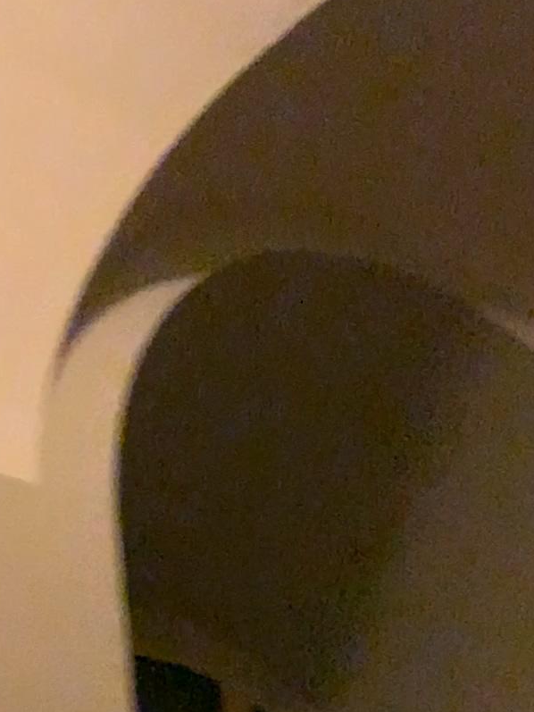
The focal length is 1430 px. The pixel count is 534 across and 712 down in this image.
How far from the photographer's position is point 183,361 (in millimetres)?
3550

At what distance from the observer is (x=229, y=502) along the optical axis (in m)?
4.12

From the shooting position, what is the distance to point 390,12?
3.18 meters

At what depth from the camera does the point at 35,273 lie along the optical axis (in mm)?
2583

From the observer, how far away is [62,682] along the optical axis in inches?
84.8

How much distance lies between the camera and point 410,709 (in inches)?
173

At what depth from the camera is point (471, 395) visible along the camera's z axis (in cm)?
401

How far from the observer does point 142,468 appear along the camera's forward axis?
12.7ft

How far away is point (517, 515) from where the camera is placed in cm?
415
